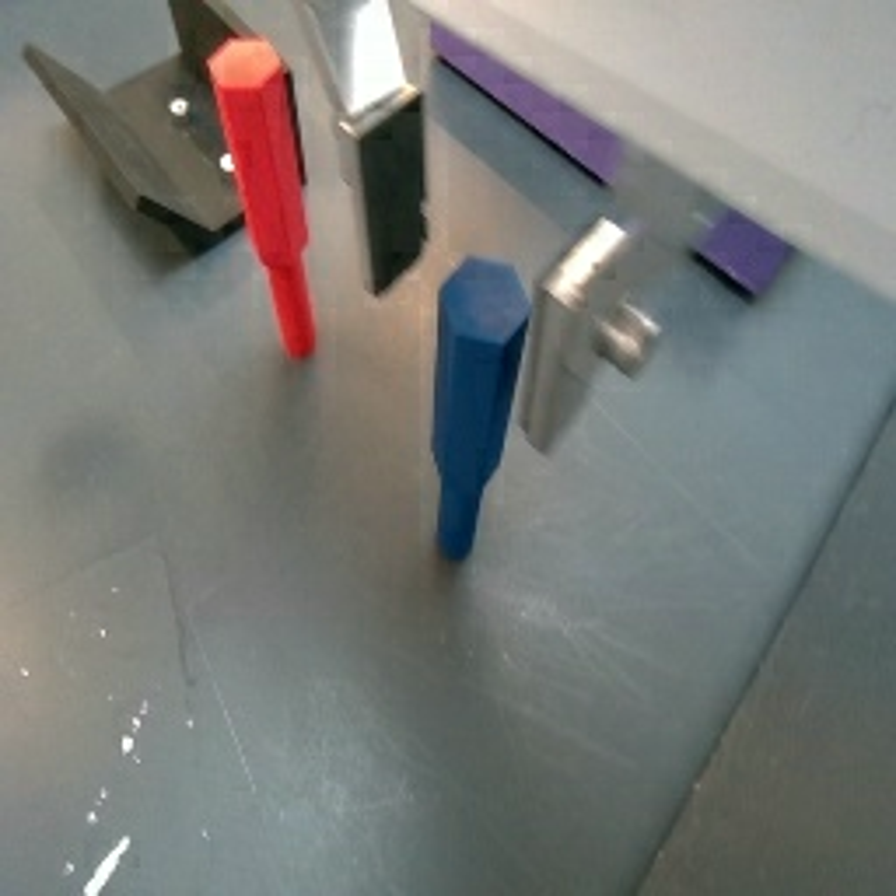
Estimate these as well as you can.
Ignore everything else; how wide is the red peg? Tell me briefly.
That'd be about 0.8 inches.
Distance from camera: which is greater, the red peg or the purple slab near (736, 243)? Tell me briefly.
The purple slab, I'd say.
